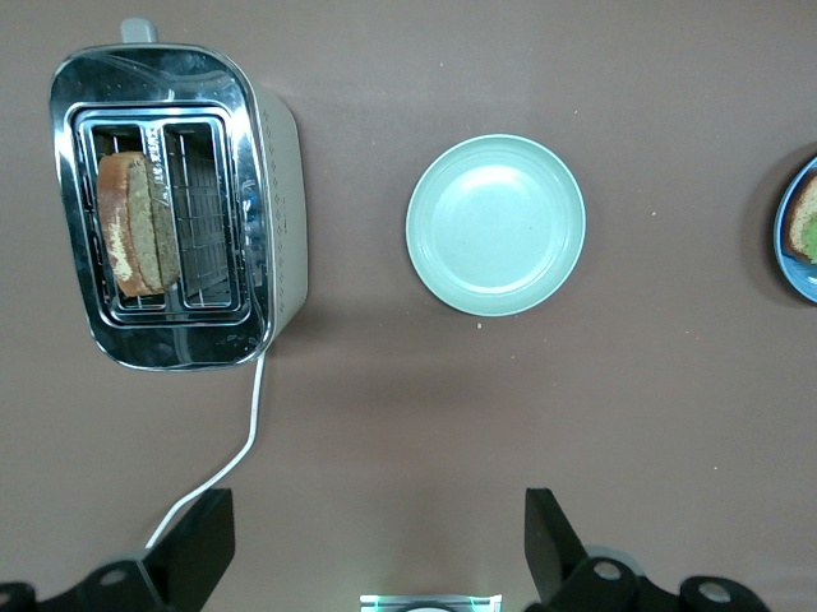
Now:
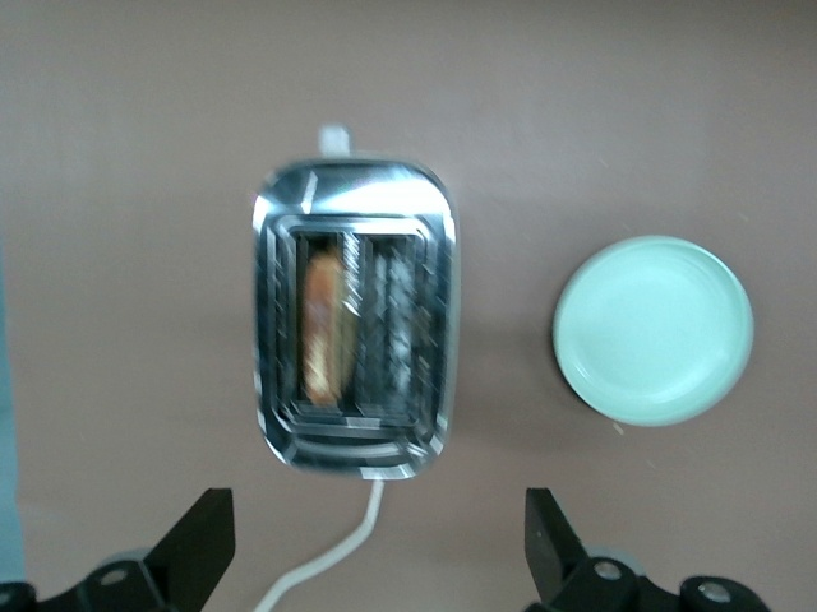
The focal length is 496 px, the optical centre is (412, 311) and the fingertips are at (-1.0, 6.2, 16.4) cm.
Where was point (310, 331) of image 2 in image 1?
[106, 219]
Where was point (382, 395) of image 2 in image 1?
[207, 287]
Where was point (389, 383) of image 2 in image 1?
[216, 275]
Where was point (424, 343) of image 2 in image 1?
[237, 230]
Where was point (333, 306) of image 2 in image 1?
[131, 195]
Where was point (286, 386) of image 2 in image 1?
[109, 286]
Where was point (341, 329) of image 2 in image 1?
[152, 222]
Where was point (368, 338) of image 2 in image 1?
[189, 233]
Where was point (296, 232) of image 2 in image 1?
[95, 126]
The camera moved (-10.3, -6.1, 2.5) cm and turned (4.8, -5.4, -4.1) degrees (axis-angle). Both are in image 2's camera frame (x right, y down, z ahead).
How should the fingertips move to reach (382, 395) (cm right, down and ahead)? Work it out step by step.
Same point in image 1: (207, 287)
Lens distortion: small
With the camera's turn undone = (207, 287) rotated by (-4.8, 5.4, 4.1) degrees = (261, 316)
Parallax in x = 261 - 382 = -121 px
Pixels from centre = 261 - 412 = -151 px
Depth = (focal length × move right - pixels from centre × move ahead) / parallax = (496 × (-10.3) - (-151) × 2.5) / (-121) = (-5108.8 - (-377.5)) / (-121) = -4731.3 / (-121) = 39.1 cm
Right of the camera = (x - centre x) × depth / focal length = (382 - 412) × 39.1 / 496 = -2.4 cm
Down from the camera = (y - centre y) × depth / focal length = (395 - 311) × 39.1 / 496 = 6.6 cm
From the fingertips = (right, down, depth) - fingertips = (-2.4, 6.6, 39.1) - (-1.0, 6.2, 16.4) = (-1.4, 0.4, 22.7) cm
If I closed now, would that point be between the fingertips? no
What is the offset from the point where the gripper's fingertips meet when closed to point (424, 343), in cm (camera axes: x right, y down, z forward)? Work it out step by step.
Same point in image 1: (237, 230)
Lens distortion: small
With the camera's turn undone = (237, 230) rotated by (-4.8, 5.4, 4.1) degrees = (294, 264)
Parallax in x = 294 - 424 = -130 px
Pixels from centre = 294 - 412 = -118 px
Depth = (focal length × move right - pixels from centre × move ahead) / parallax = (496 × (-10.3) - (-118) × 2.5) / (-130) = (-5108.8 - (-295)) / (-130) = -4813.8 / (-130) = 37.0 cm
Right of the camera = (x - centre x) × depth / focal length = (424 - 412) × 37.0 / 496 = 0.9 cm
Down from the camera = (y - centre y) × depth / focal length = (343 - 311) × 37.0 / 496 = 2.4 cm
From the fingertips = (right, down, depth) - fingertips = (0.9, 2.4, 37.0) - (-1.0, 6.2, 16.4) = (1.9, -3.8, 20.6) cm
If I closed now, would that point be between the fingertips? no
